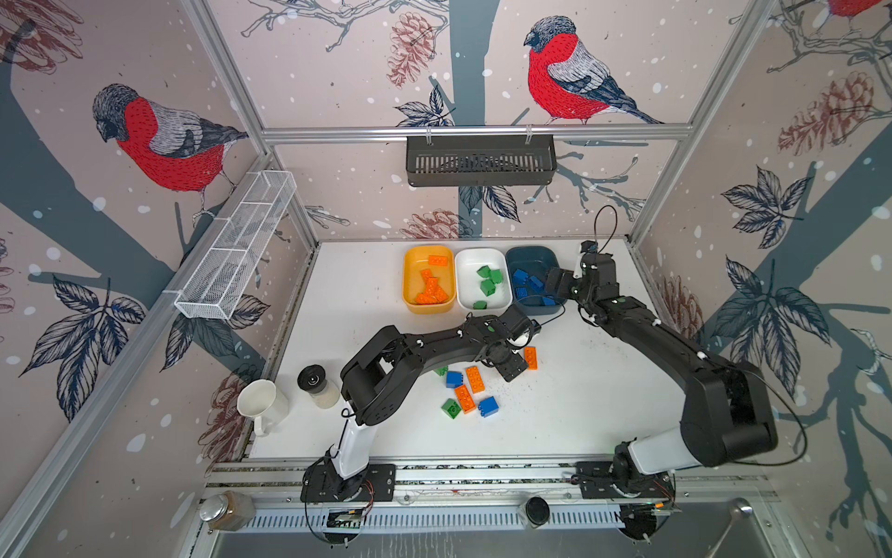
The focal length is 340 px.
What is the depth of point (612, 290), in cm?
69.2
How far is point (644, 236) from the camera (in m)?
1.230
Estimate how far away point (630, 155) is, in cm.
103.4
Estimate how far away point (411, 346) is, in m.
0.528
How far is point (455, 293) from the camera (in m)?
1.002
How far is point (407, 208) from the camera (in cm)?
118.2
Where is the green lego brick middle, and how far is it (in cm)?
(496, 275), 109.6 cm
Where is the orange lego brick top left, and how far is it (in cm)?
(427, 297), 106.3 cm
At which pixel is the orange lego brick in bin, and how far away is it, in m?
(434, 260), 1.155 m
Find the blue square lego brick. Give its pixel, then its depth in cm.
(519, 275), 109.3 cm
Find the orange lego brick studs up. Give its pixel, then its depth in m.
(475, 377), 0.885 m
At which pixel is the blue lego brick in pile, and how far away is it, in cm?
(452, 376), 89.5 cm
